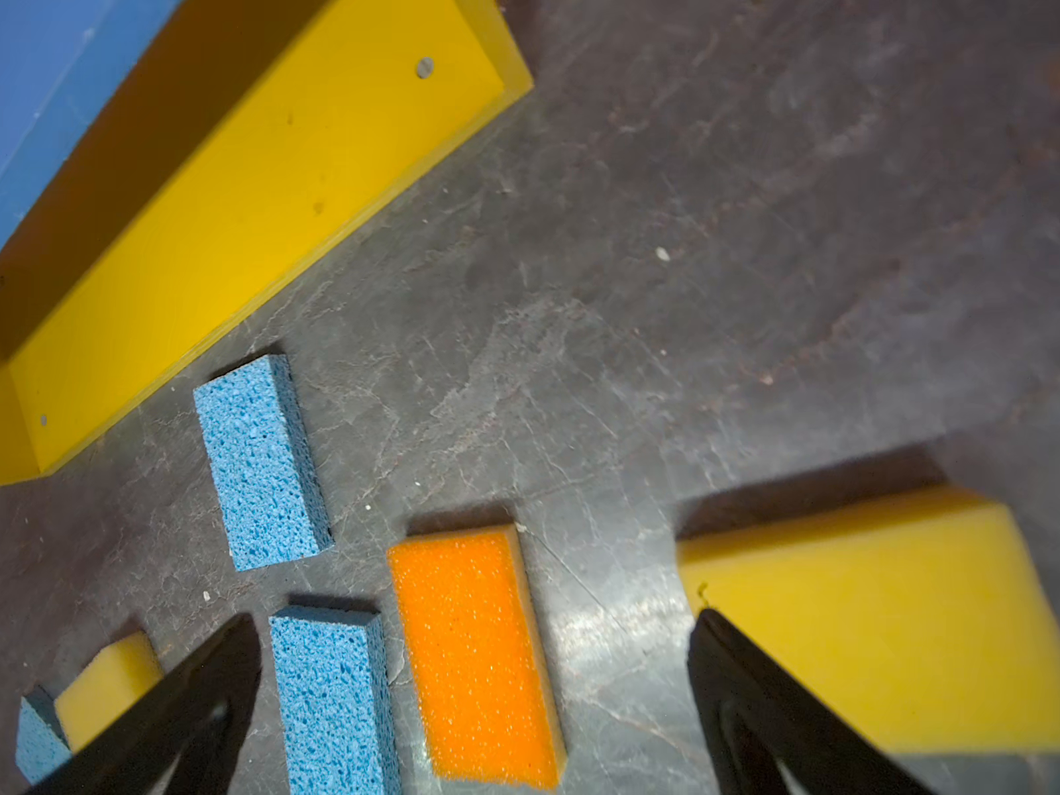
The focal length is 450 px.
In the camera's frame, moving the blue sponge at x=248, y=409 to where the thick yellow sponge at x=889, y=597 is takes 280 mm to the right, 52 mm down and 136 mm back.
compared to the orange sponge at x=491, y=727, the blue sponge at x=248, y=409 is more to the left in this shot.
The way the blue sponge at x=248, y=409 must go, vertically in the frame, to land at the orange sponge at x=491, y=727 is down.
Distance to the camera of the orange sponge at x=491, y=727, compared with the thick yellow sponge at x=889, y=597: farther.
